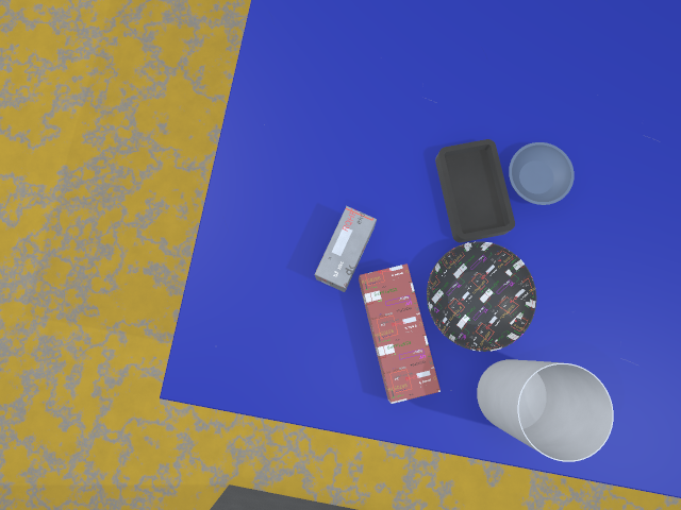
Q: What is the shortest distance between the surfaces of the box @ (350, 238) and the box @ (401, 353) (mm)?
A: approx. 10 mm
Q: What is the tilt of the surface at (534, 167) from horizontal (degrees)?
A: approx. 0°
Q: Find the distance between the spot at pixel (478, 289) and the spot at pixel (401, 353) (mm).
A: approx. 160 mm
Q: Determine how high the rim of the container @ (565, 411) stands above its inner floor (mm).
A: approx. 185 mm
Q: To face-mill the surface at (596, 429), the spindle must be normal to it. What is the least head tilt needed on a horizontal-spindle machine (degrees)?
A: approx. 0°
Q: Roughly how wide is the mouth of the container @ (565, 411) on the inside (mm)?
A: approx. 103 mm
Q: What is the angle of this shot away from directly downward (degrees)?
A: approx. 9°
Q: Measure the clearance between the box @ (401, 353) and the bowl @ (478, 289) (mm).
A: approx. 14 mm
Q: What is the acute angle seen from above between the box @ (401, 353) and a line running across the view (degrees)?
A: approx. 77°
